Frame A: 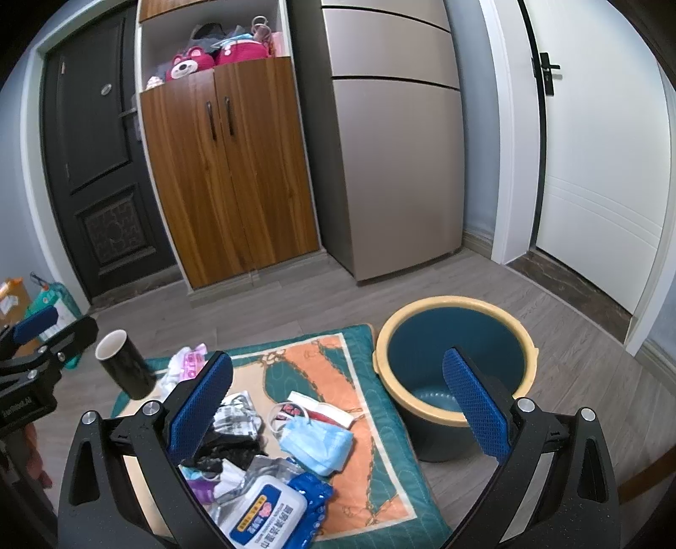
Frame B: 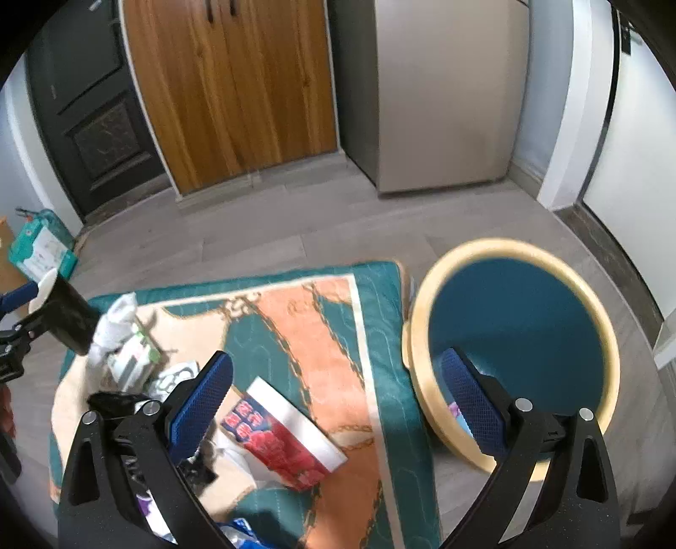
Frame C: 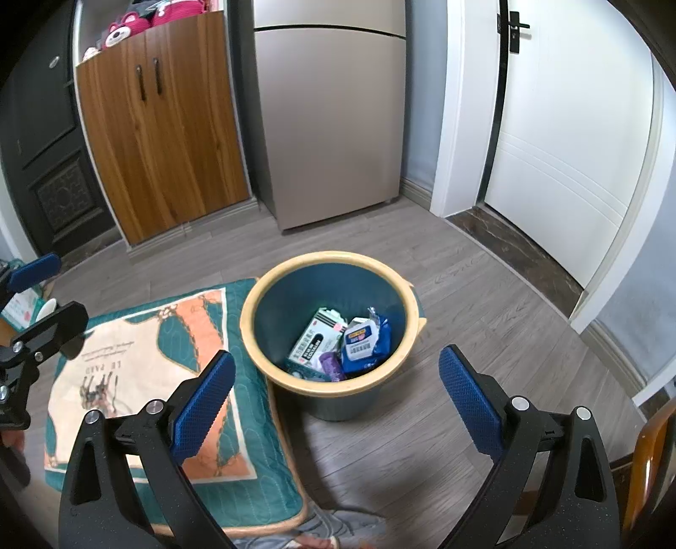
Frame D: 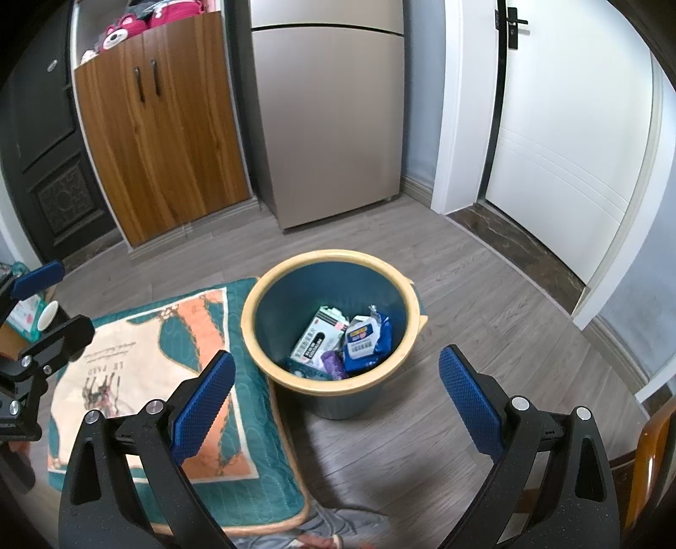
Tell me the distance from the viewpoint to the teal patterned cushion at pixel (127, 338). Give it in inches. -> 14
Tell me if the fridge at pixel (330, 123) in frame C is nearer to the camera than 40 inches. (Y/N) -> Y
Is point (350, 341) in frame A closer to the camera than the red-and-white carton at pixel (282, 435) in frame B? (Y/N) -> N
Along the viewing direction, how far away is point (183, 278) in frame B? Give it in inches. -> 25
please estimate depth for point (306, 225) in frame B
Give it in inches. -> 28
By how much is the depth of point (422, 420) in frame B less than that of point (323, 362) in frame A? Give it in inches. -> 9
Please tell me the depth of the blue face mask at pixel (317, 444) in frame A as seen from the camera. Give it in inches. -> 10
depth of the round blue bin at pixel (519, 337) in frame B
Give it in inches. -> 12
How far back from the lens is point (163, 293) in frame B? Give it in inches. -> 11
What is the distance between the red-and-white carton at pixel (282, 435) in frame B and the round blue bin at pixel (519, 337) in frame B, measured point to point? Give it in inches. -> 13
